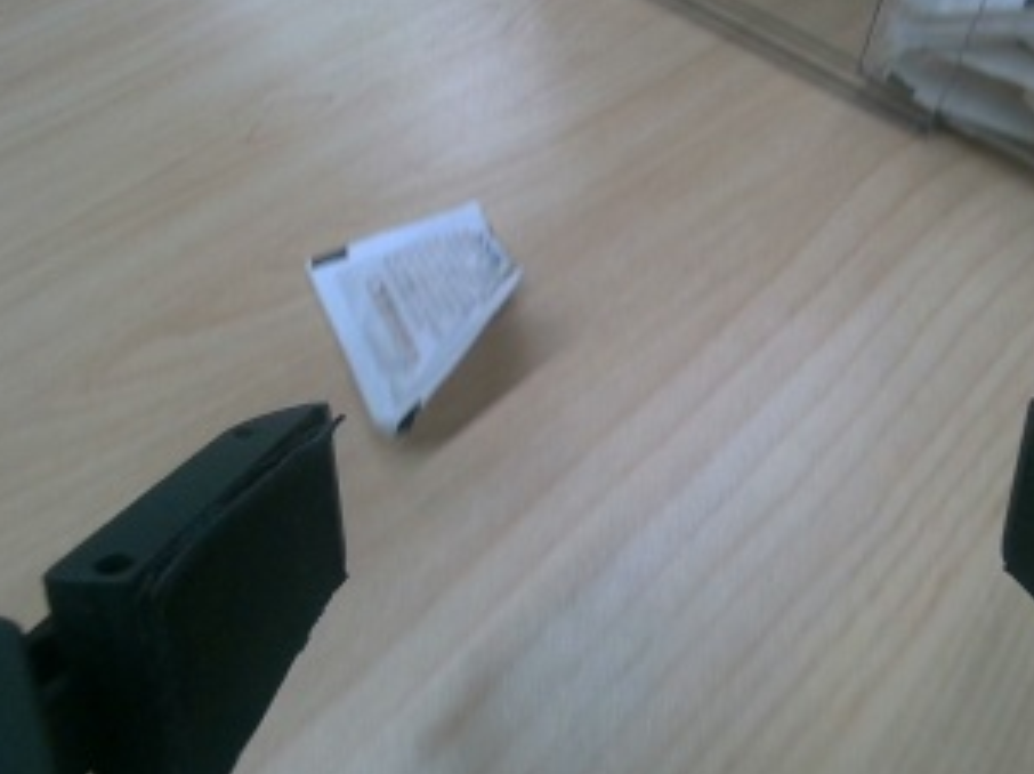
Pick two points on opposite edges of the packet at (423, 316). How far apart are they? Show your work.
Actual span ≈ 4.6 cm
Edges: (344, 351), (517, 275)
Span in pixels = √((517 - 344)² + (351 - 275)²) = 189 px
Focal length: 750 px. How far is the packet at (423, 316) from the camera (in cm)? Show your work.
Depth = focal length · actual span / span in pixels = 750 · 4.6 / 189 = 18.3 cm
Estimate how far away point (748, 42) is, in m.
0.254
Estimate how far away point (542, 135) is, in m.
0.231
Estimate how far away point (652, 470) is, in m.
0.169
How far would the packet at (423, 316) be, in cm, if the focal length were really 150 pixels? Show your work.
Depth = focal length · actual span / span in pixels = 150 · 4.6 / 189 = 3.7 cm
